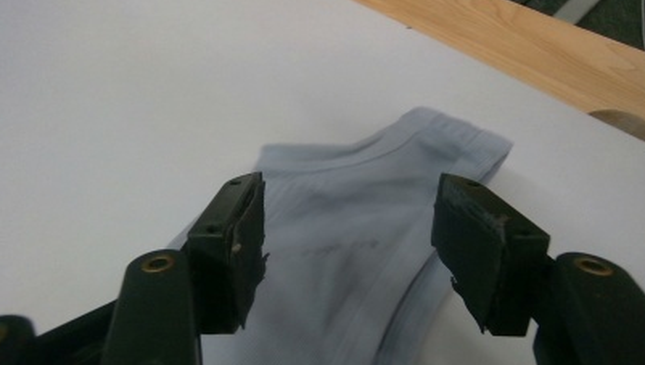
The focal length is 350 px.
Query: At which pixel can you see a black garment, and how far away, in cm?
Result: This photo doesn't show any black garment.
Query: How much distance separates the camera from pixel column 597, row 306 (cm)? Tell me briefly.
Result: Somewhere near 5.6 cm.
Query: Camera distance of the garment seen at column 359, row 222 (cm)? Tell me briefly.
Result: 18.5 cm.
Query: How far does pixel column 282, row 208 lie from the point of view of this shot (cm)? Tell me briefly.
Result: Estimated at 19.3 cm.
